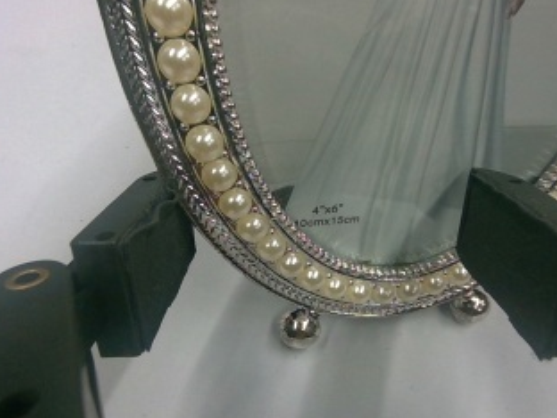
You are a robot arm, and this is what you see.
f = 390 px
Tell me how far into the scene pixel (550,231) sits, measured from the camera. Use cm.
The camera is 6.8 centimeters from pixel (550,231).
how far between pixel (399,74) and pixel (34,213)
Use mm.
Around 125 millimeters, point to point.
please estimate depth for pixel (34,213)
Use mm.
The depth is 136 millimeters.
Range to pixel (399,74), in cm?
About 8.2 centimeters from the camera.
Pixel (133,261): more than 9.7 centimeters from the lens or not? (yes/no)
No
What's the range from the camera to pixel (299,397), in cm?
Somewhere near 10.8 centimeters.
